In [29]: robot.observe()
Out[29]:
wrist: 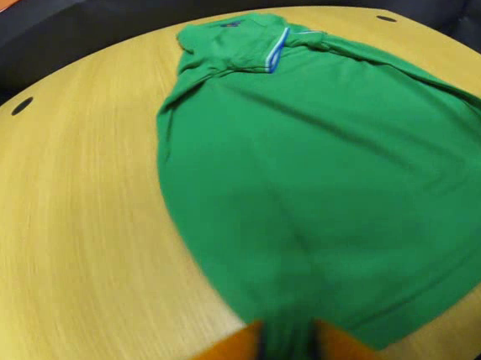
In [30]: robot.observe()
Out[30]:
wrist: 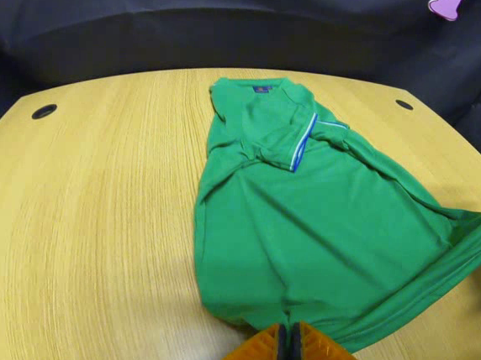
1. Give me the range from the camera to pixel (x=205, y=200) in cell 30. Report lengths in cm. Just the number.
26.6
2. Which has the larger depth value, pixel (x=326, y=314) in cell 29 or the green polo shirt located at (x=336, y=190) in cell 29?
green polo shirt located at (x=336, y=190) in cell 29
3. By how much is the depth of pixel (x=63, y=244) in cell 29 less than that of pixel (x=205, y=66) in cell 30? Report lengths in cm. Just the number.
40.8
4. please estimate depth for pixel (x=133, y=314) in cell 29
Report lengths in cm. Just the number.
13.3
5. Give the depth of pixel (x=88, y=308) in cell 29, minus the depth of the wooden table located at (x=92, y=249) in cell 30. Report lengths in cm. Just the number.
-8.0
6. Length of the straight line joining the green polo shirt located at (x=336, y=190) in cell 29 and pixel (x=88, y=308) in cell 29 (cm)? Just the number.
18.6
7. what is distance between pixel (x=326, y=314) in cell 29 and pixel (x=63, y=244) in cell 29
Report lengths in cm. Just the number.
19.3
